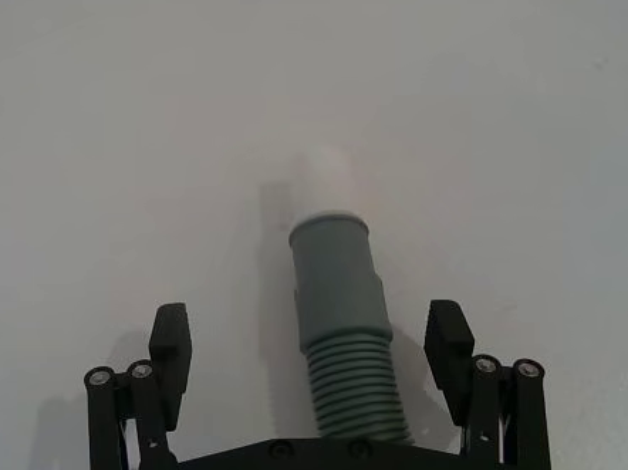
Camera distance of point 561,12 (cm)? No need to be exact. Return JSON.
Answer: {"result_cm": 26}
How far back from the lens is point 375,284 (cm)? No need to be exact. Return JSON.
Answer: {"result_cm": 16}
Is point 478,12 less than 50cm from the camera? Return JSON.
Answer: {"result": true}
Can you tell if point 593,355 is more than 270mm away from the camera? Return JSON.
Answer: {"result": false}
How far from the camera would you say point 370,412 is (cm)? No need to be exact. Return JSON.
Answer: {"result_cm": 15}
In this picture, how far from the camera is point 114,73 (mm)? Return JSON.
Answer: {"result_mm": 257}
